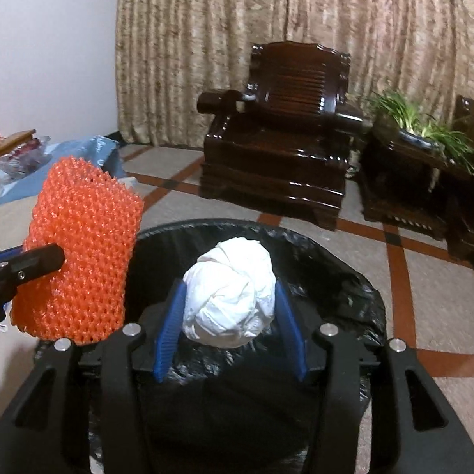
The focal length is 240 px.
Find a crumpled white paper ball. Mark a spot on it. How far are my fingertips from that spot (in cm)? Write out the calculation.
Where the fingertips would meet: pixel (232, 292), depth ≈ 12.9 cm
Crumpled white paper ball: pixel (229, 295), depth ≈ 9.6 cm
Forward = object depth − fingertip depth = 9.6 − 12.9 = -3.3 cm
Right of the fingertips ≈ -0.1 cm
Down from the fingertips ≈ -0.8 cm
Straight-line distance = √(forward² + right² + down²) = √((-3.3)² + (-0.1)² + (-0.8)²) = 3.4 cm
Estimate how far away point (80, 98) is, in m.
1.694
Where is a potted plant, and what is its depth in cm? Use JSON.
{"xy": [420, 127], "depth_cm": 93.1}
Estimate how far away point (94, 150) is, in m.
0.866
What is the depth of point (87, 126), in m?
1.897
